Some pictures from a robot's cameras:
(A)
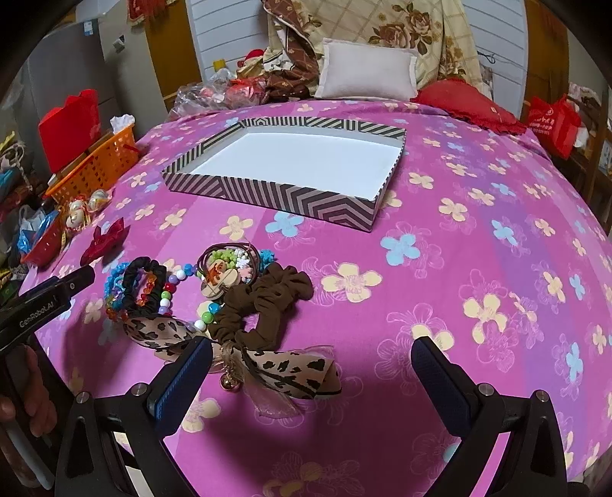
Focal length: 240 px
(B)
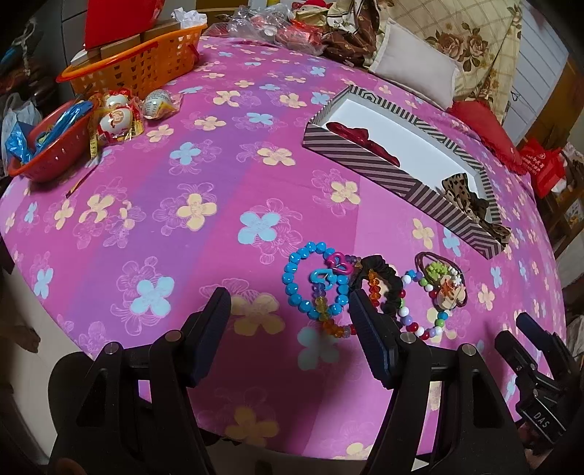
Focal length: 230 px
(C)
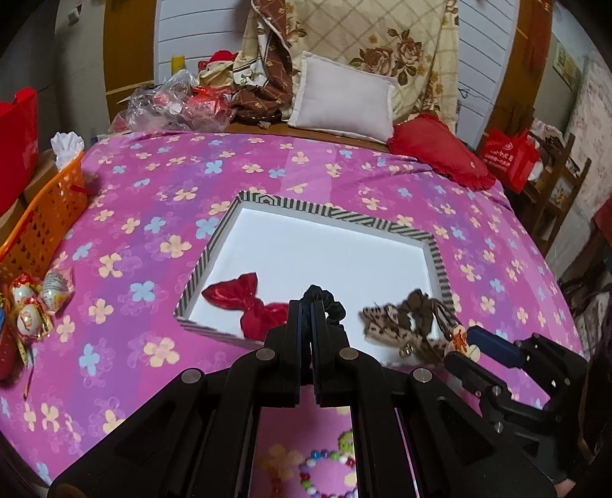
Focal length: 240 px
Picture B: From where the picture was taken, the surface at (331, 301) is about eighteen centimetres away.
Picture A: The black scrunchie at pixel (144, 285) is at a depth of twenty centimetres.
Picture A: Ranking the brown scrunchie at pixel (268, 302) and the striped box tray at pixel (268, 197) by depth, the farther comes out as the striped box tray.
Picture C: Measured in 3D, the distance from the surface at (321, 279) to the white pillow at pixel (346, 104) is seventy-four centimetres.
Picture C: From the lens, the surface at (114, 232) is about thirty-one centimetres away.
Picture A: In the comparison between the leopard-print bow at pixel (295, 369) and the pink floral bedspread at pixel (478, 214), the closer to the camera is the leopard-print bow.
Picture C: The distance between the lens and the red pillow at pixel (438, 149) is sixty-seven centimetres.
